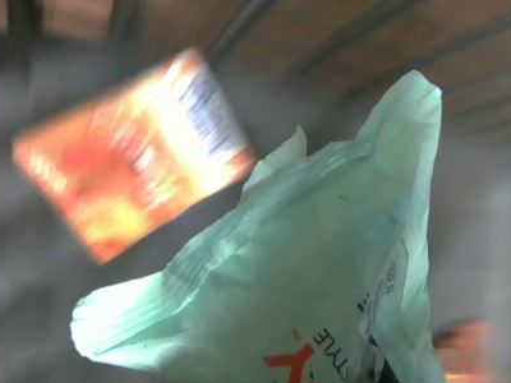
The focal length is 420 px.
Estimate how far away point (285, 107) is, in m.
0.22
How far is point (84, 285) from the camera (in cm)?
17.8
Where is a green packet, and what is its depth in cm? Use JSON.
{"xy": [281, 307], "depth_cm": 7.1}
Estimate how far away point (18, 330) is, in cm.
16.6
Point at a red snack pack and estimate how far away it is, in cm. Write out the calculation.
Position in the image: (128, 158)
Opposite edges: (101, 99), (175, 215)
Size in pixels = √((175 - 101)² + (215 - 99)²) = 138 px
Actual size ≈ 5.2 cm
Depth = focal length · actual size / size in pixels = 420 · 5.2 / 138 = 15.8 cm
